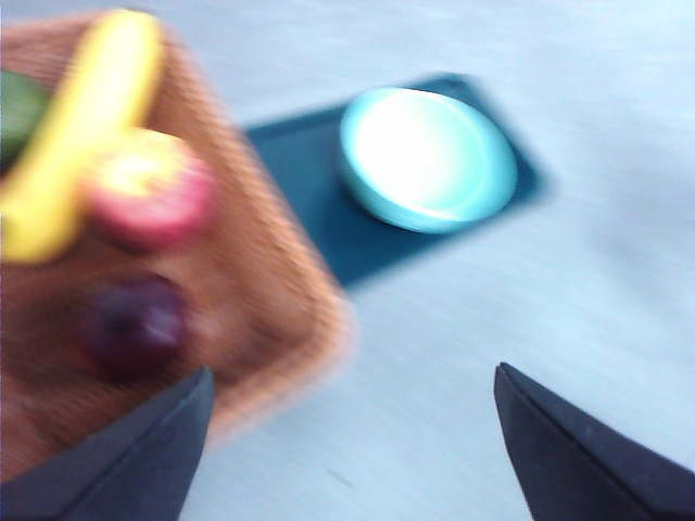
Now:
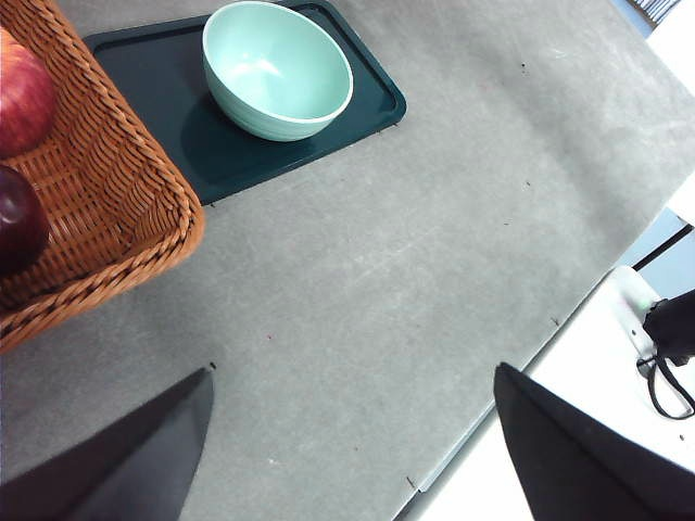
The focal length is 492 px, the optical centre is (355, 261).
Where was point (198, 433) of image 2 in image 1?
on the gripper
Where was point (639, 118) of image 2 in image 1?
out of view
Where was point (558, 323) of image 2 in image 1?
out of view
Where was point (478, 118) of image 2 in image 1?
[635, 195]
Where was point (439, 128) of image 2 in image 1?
[591, 208]
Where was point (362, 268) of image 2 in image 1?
hidden
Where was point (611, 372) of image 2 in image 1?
out of view
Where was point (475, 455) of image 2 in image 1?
out of view
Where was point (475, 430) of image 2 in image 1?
out of view
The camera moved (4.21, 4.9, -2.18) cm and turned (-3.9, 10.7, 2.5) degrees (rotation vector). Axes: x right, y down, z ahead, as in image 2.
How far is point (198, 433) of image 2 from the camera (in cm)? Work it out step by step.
Match in image 1: it moves with the camera, so can't triangulate
Depth ~ 11.2 cm
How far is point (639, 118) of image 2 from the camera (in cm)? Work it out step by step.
Match in image 1: out of view, so can't triangulate
Depth ~ 71.7 cm
